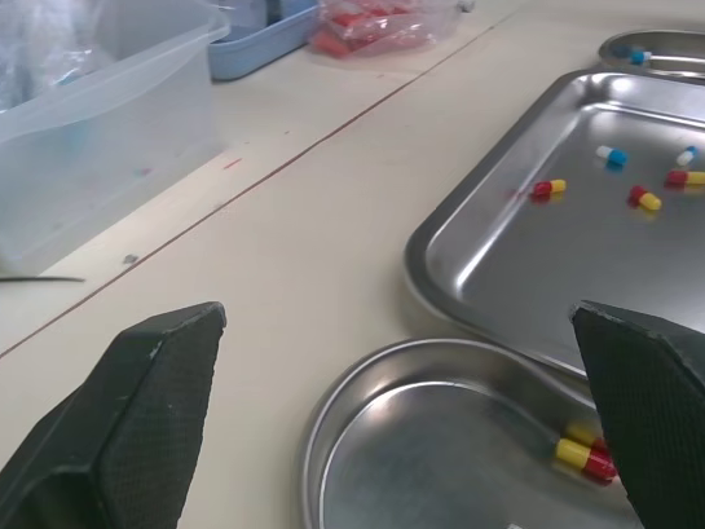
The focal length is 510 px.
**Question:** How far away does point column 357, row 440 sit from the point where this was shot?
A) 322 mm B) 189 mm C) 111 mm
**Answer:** B) 189 mm

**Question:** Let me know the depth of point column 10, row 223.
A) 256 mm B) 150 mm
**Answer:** A) 256 mm

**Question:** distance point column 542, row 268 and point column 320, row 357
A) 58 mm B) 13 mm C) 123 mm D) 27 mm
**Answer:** C) 123 mm

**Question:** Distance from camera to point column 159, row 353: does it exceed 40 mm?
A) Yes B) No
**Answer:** A) Yes

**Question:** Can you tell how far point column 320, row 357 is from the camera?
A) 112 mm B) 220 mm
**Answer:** B) 220 mm

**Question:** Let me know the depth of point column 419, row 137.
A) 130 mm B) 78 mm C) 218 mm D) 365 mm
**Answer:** D) 365 mm

